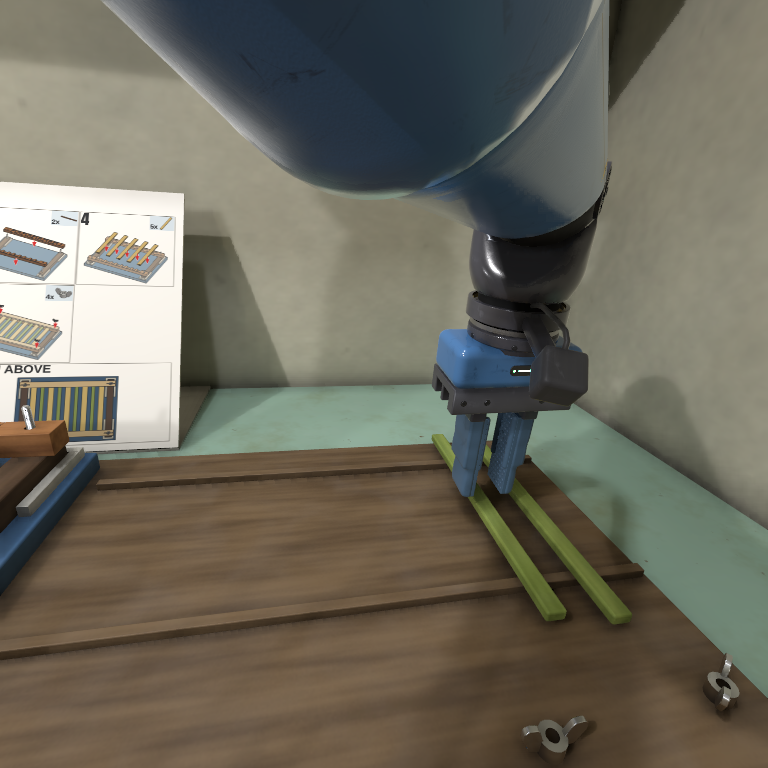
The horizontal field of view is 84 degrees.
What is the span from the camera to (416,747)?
7.97 inches

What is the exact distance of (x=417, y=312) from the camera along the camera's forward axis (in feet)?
2.181

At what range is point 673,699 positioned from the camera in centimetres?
23.0

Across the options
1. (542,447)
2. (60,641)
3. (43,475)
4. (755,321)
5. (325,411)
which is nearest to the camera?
(60,641)

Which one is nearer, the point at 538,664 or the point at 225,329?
the point at 538,664

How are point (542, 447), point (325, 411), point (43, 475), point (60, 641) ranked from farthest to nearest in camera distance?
1. point (325, 411)
2. point (542, 447)
3. point (43, 475)
4. point (60, 641)

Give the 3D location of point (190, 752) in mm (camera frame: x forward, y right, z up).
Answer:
(196, -89, -170)

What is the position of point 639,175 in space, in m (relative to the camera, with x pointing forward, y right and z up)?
(0.546, 0.328, 0.267)

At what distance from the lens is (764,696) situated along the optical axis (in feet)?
0.768

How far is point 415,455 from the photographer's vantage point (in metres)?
0.462

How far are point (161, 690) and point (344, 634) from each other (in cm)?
9.9

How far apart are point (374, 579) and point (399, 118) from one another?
29.3cm

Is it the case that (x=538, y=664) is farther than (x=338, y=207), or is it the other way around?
(x=338, y=207)

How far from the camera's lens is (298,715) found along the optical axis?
213 millimetres

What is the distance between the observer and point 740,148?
42.2 centimetres

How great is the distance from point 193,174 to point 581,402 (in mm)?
638

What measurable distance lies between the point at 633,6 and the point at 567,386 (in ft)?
2.084

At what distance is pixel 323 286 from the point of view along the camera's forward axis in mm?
623

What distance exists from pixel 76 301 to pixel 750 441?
71.3 cm

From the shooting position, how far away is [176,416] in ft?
1.528

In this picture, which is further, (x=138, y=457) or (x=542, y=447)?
(x=542, y=447)

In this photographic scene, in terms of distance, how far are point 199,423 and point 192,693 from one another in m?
0.352

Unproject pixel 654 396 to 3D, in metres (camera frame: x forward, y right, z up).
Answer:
(0.530, 0.337, -0.016)
